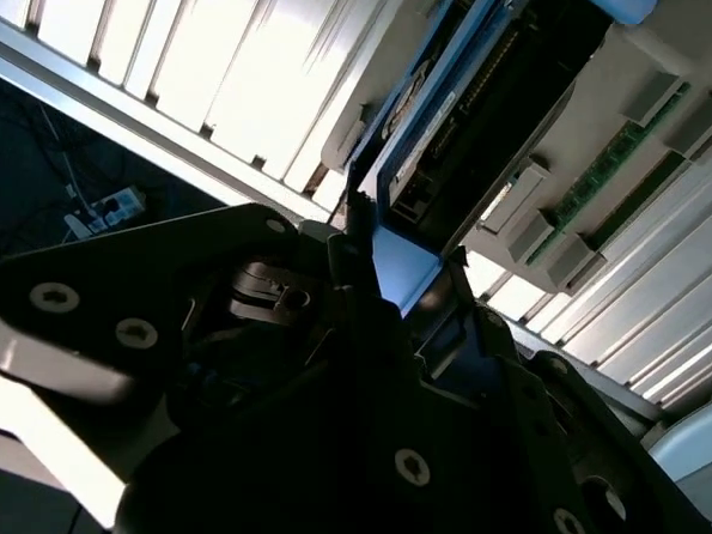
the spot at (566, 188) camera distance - 31.6 cm.
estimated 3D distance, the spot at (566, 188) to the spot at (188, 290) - 29.0 cm.
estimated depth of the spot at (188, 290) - 8.8 cm.
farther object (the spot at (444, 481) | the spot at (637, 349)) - The spot at (637, 349).
